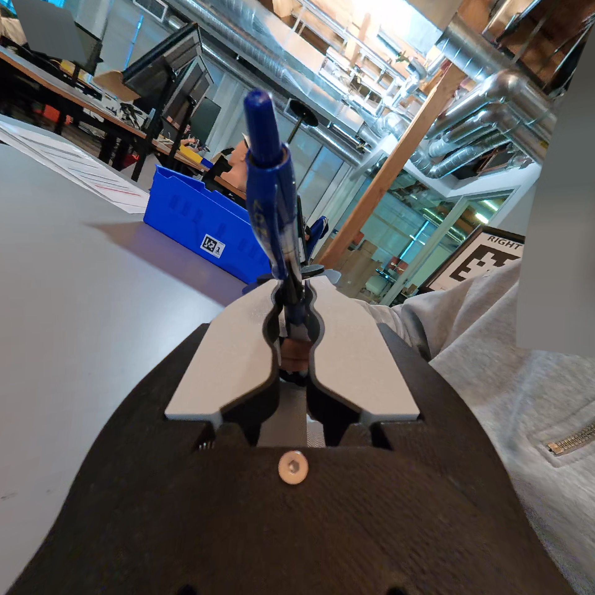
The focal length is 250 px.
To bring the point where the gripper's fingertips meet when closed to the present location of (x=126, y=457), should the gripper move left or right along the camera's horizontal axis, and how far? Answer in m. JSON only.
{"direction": "left", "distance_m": 0.036}

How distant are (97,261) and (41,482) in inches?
9.23

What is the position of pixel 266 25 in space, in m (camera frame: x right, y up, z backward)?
(-0.459, 4.010, -3.681)

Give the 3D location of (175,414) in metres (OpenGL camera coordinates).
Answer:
(-0.031, -0.030, -0.064)

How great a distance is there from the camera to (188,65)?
3.602 feet

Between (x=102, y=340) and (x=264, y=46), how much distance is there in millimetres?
5965

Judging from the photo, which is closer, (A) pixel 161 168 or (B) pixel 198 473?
(B) pixel 198 473

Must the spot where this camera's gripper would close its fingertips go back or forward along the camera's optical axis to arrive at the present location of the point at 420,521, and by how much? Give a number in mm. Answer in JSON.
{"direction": "back", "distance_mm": 101}

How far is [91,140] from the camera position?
4176 mm

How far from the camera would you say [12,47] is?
2010 mm

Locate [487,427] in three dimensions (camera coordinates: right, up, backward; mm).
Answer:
(170, -117, -224)

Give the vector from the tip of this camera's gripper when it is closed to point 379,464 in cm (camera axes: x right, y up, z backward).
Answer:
(1.8, -4.3, 9.4)

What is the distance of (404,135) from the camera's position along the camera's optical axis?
8.626 ft

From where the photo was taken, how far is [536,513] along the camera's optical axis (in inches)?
6.67

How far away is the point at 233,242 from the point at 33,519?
40.5 centimetres

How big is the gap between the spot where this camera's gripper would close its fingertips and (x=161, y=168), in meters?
0.433

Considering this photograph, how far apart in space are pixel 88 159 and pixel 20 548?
0.777 meters

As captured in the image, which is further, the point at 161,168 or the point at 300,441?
the point at 161,168

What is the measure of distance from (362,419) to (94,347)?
0.690ft

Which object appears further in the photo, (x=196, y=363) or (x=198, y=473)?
(x=196, y=363)

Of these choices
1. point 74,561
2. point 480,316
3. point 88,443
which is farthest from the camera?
point 480,316

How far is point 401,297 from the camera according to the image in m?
4.731

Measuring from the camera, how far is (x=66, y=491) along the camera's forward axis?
116mm

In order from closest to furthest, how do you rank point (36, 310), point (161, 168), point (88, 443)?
point (88, 443) → point (36, 310) → point (161, 168)

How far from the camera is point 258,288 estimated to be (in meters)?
0.115

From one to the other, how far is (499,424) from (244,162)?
1892mm

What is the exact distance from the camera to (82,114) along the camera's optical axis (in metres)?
1.887
